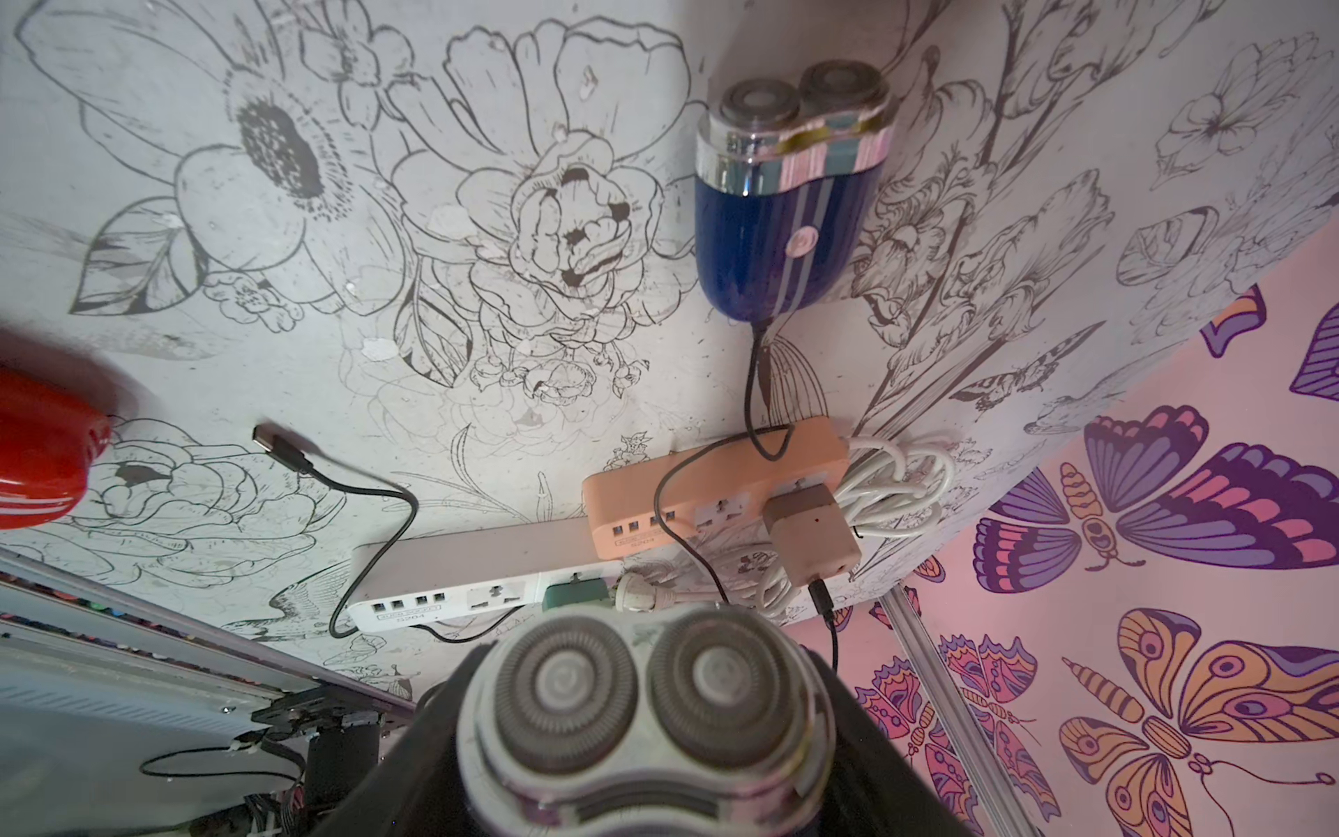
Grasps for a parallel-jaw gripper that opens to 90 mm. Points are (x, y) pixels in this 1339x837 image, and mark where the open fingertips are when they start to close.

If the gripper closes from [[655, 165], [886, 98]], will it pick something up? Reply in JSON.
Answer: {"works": true}

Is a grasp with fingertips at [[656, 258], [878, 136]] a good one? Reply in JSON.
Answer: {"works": true}

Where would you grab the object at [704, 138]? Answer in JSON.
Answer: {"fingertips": [[650, 246], [901, 96]]}

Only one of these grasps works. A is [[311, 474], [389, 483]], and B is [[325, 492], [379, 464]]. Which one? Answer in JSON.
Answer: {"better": "B", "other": "slips"}

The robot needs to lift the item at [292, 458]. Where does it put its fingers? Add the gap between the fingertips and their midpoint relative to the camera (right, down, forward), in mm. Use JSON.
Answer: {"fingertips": [[299, 478], [347, 452]], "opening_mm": 27, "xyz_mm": [-144, 23, 208]}

